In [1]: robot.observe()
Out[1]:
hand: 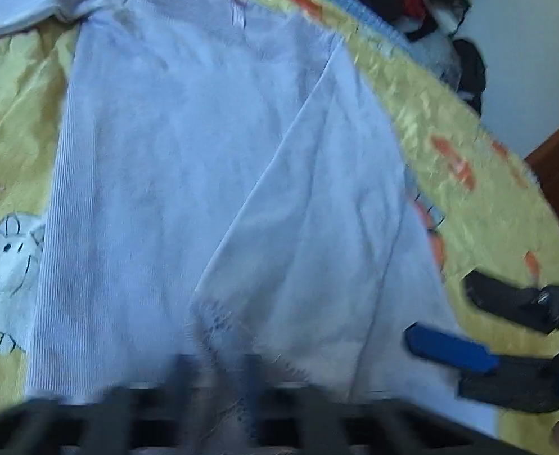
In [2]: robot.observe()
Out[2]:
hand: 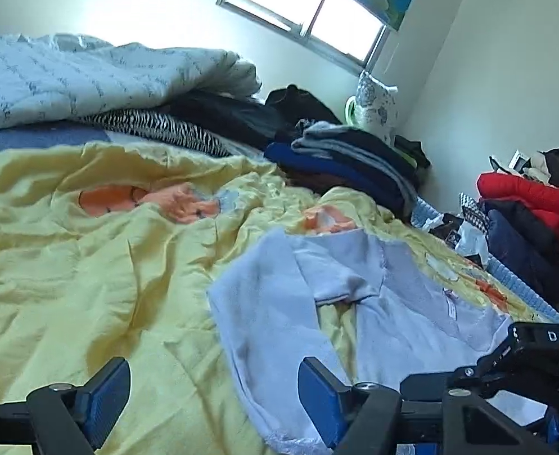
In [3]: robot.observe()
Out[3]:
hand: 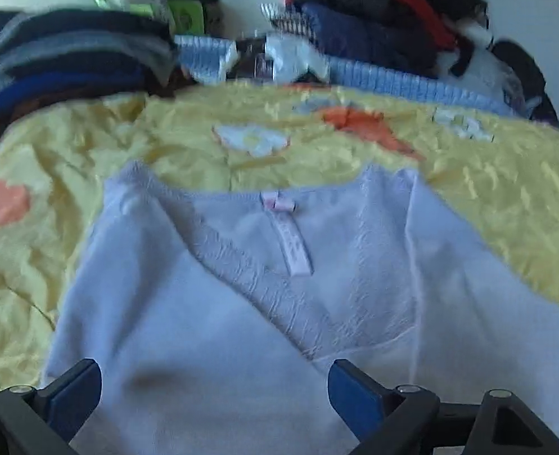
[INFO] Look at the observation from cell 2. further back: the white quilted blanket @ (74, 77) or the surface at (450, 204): the surface at (450, 204)
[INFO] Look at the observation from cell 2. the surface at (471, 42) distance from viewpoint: 2559 mm
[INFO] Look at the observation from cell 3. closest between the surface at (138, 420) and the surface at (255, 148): the surface at (138, 420)
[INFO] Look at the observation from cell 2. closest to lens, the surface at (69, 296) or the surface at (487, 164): the surface at (69, 296)
